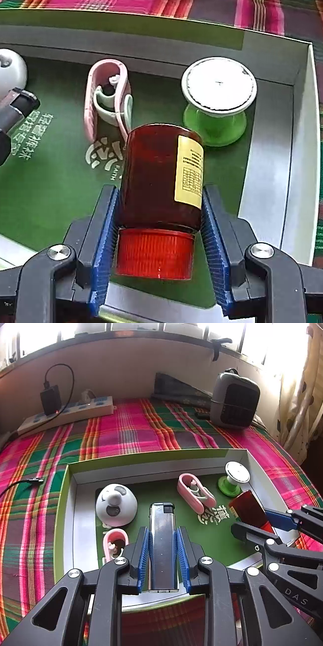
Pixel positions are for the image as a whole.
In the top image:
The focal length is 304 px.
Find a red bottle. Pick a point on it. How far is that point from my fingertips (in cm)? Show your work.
Where the fingertips would meet: pixel (158, 202), depth ≈ 12.9 cm
Red bottle: pixel (164, 176), depth ≈ 10.3 cm
Forward = object depth - fingertip depth = 10.3 - 12.9 = -2.6 cm
Right of the fingertips ≈ 0.2 cm
Down from the fingertips ≈ -1.7 cm
Straight-line distance = √(forward² + right² + down²) = √((-2.6)² + 0.2² + (-1.7)²) = 3.1 cm
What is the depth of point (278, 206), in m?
0.130
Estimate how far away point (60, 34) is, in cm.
19.2
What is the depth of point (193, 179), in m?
0.106
